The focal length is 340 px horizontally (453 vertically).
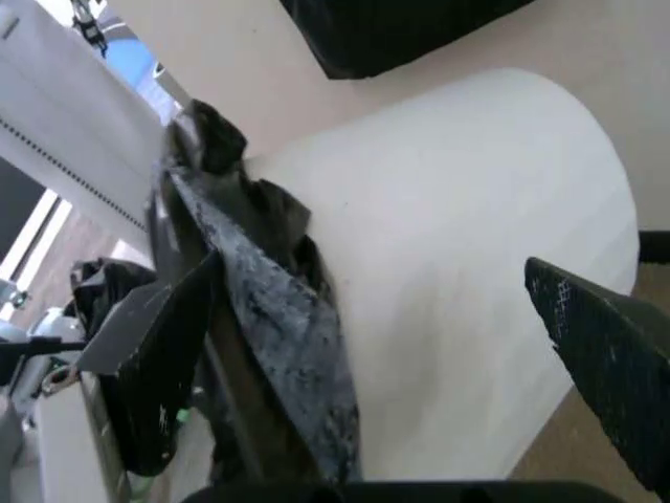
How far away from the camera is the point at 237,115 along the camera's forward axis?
706 millimetres

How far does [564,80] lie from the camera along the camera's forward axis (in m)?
0.38
